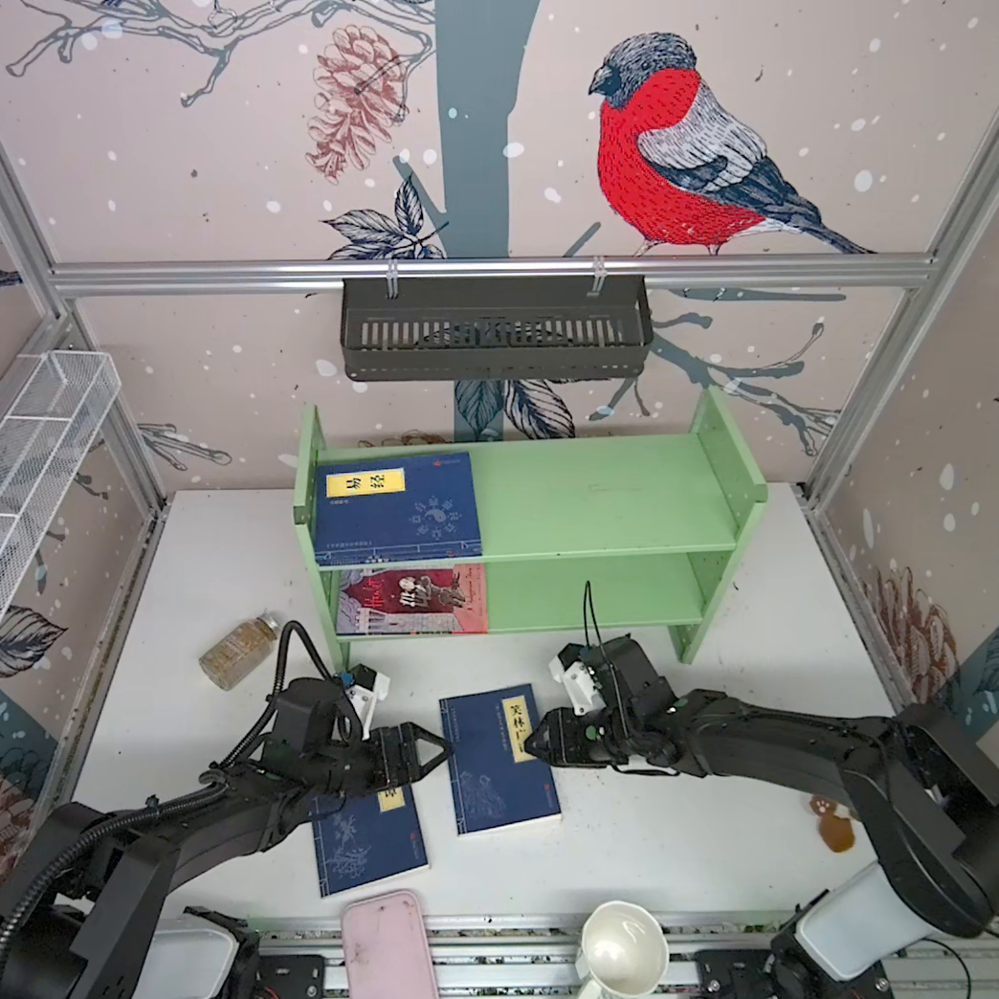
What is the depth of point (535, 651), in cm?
101.4
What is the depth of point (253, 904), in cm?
80.7
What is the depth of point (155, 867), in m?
0.445
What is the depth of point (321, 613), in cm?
85.1
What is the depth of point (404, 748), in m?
0.774
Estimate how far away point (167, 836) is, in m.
0.488
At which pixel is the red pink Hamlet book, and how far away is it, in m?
(389, 600), 0.925 m
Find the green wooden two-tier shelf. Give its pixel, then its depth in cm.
(569, 544), 79.0 cm
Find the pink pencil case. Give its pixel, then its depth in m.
(395, 981), 0.731 m
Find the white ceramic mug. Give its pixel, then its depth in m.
(624, 950), 0.758 m
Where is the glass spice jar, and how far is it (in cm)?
(226, 662), 95.9 cm
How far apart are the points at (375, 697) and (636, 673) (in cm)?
30.5
